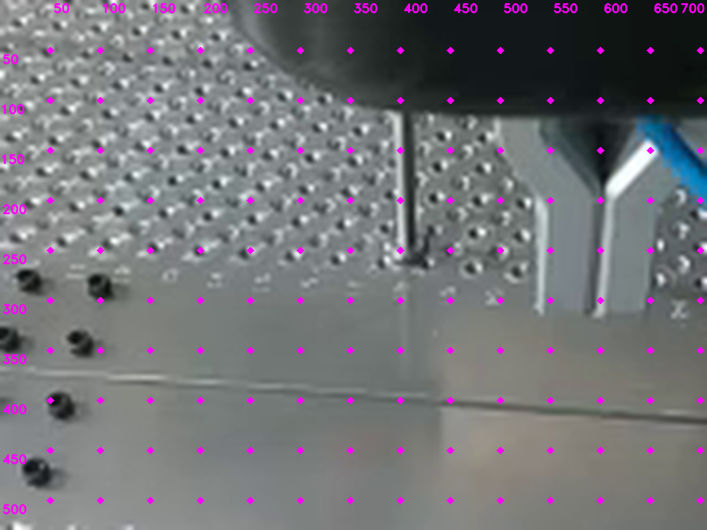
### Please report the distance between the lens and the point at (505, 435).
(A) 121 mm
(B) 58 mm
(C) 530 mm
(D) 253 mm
(C)

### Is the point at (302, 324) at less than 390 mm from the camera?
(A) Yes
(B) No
(B)

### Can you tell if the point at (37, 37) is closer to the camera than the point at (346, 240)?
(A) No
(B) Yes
(A)

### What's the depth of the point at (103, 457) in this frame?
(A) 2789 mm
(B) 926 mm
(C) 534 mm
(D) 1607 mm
(C)

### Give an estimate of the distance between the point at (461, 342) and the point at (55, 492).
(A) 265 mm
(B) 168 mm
(B)

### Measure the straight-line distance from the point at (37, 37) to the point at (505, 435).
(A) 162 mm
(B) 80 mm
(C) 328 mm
(C)

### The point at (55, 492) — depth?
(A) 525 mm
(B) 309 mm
(A)

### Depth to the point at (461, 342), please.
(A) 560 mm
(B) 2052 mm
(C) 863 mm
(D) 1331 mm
(A)

